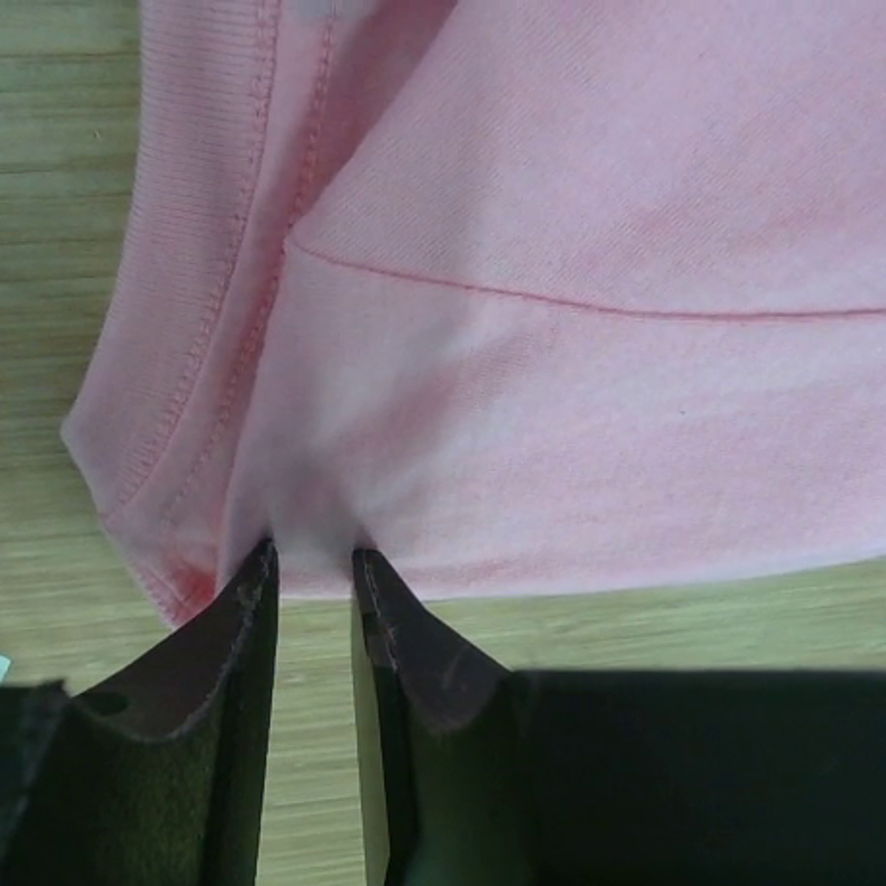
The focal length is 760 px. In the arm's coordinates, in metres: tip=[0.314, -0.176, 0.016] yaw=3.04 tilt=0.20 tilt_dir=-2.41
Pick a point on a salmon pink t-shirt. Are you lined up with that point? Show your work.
Salmon pink t-shirt: at (587, 385)
Where the gripper would land: (317, 550)
Offset right in the picture ≈ 0.046 m
Offset up in the picture ≈ 0.037 m
Picture right, in the arm's axes = (cos(yaw), sin(yaw)) = (cos(3.04), sin(3.04)) = (-0.995, 0.101)
Picture up, in the arm's axes = (-sin(yaw), cos(yaw)) = (-0.101, -0.995)
Move = offset right × picture right + offset up × picture up = 0.046 × (-0.995, 0.101) + 0.037 × (-0.101, -0.995) = (-0.050, -0.032) m
New position = tip + move = (0.314, -0.176) + (-0.050, -0.032) = (0.264, -0.208) m
Distance to move = √((-0.050)² + (-0.032)²) = 0.059 m
Lined up (within 0.02 m)? 0.059 ≥ 0.02, so no
